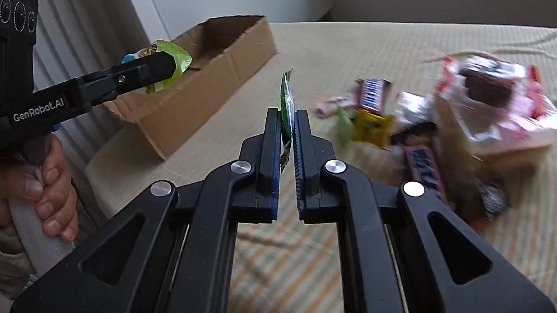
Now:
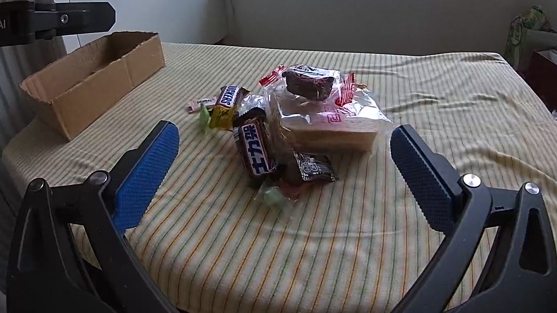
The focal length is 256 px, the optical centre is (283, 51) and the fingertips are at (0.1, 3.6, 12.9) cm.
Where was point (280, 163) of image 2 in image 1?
[455, 198]
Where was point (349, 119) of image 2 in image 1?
[534, 132]
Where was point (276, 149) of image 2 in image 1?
[452, 178]
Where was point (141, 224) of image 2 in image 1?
[268, 285]
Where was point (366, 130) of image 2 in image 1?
[546, 142]
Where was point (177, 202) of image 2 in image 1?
[317, 254]
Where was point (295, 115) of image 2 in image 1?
[485, 136]
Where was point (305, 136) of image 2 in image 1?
[492, 160]
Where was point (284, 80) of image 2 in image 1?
[461, 80]
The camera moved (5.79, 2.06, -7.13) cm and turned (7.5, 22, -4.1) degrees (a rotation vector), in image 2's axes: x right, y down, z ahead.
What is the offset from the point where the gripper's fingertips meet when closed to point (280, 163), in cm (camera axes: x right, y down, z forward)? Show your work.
Match in image 1: (455, 198)
Lens distortion: too large to triangulate
Depth by eye: about 20.4 cm
Right of the camera: about -0.2 cm
Down from the camera: about 9.6 cm
From the fingertips = (right, down, depth) - fingertips = (-0.2, 9.6, 20.4) - (0.1, 3.6, 12.9) = (-0.3, 6.0, 7.5) cm
If I closed now, would that point be between the fingertips? no
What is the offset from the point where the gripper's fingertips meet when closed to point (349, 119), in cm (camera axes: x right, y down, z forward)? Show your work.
Match in image 1: (534, 132)
Lens distortion: too large to triangulate
Depth by eye: about 21.9 cm
Right of the camera: about 5.9 cm
Down from the camera: about 6.1 cm
From the fingertips = (right, down, depth) - fingertips = (5.9, 6.1, 21.9) - (0.1, 3.6, 12.9) = (5.8, 2.5, 9.0) cm
If I closed now, would that point be between the fingertips? no
